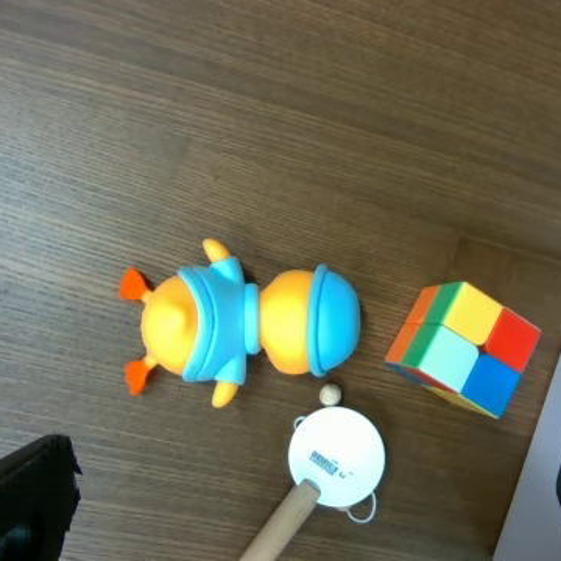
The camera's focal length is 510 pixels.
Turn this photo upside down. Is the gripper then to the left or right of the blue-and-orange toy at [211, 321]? left
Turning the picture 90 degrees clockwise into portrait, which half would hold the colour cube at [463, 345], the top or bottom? bottom
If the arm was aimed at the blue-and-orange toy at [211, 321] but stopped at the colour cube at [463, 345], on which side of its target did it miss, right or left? right
